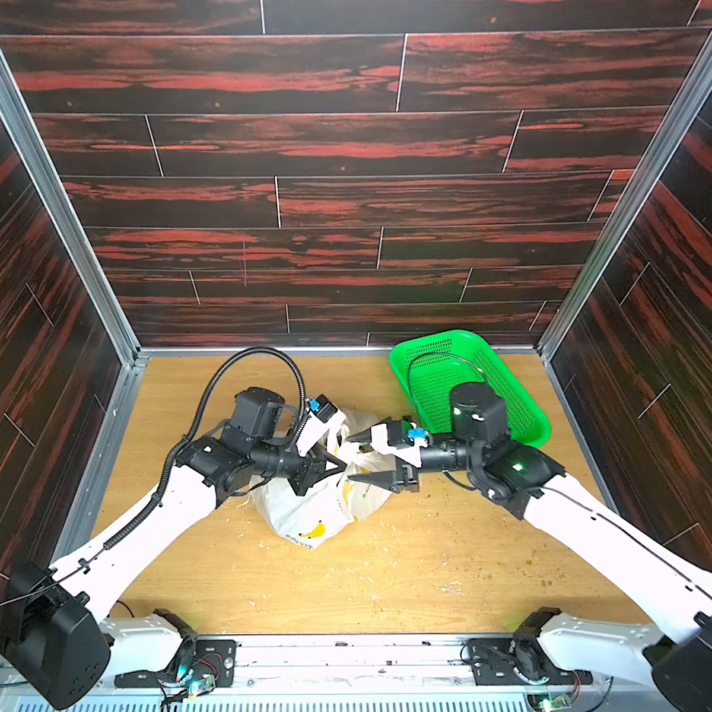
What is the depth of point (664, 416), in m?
0.834
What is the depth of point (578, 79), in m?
0.749
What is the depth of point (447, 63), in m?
0.724
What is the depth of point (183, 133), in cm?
81.2
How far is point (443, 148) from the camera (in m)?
0.828
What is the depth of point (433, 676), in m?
0.738
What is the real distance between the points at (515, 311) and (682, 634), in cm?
89.0
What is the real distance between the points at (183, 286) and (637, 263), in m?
1.019
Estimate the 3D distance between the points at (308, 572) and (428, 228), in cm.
77.0
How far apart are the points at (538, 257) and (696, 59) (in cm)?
39.4
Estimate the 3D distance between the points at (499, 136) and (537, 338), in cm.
62.9
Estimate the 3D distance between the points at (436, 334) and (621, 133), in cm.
53.1
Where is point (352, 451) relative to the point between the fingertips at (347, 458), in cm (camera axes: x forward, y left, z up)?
0.7, -0.9, 0.9
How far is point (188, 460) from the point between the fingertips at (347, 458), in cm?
23.6
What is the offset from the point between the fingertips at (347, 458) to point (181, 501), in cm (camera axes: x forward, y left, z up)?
-15.7, 20.3, -2.7
